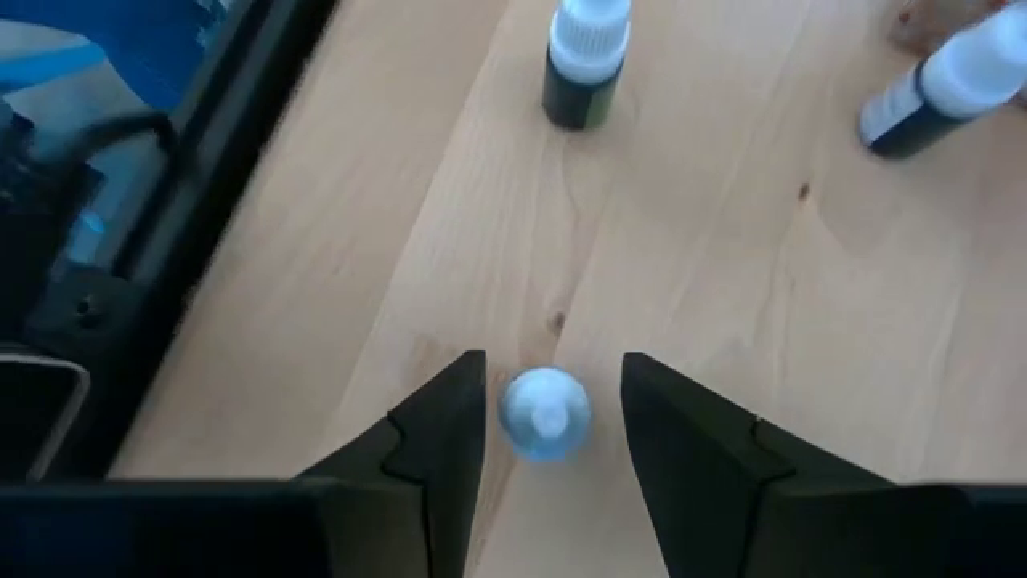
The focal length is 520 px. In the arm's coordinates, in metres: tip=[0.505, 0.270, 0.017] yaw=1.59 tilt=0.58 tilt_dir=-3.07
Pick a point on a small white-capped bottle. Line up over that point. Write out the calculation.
Small white-capped bottle: at (968, 79)
Where the gripper would land: (556, 381)
Offset right in the image: about 0.089 m
Offset up in the image: about 0.063 m
Image right, in the arm's axes = (cos(yaw), sin(yaw)) = (cos(1.59), sin(1.59)) = (-0.019, 1.000)
Image up, in the arm's axes = (-sin(yaw), cos(yaw)) = (-1.000, -0.019)
Move = offset right * image right + offset up * image up = 0.089 * (-0.019, 1.000) + 0.063 * (-1.000, -0.019) = (-0.065, 0.088) m
Target = tip + move = (0.505, 0.270) + (-0.065, 0.088) = (0.440, 0.358) m
Length of the move = sqrt((-0.065)^2 + 0.088^2) = 0.109 m
Lined up already (within 0.02 m)? 0.109 >= 0.02, so no
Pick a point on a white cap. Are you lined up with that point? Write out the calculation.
White cap: at (589, 31)
Where the gripper would land: (556, 381)
Offset right in the image: about 0.006 m
Offset up in the image: about 0.071 m
Image right, in the arm's axes = (cos(yaw), sin(yaw)) = (cos(1.59), sin(1.59)) = (-0.019, 1.000)
Image up, in the arm's axes = (-sin(yaw), cos(yaw)) = (-1.000, -0.019)
Move = offset right * image right + offset up * image up = 0.006 * (-0.019, 1.000) + 0.071 * (-1.000, -0.019) = (-0.071, 0.005) m
Target = tip + move = (0.505, 0.270) + (-0.071, 0.005) = (0.434, 0.275) m
Length of the move = sqrt((-0.071)^2 + 0.005^2) = 0.071 m
Lined up (within 0.02 m)? 0.071 >= 0.02, so no
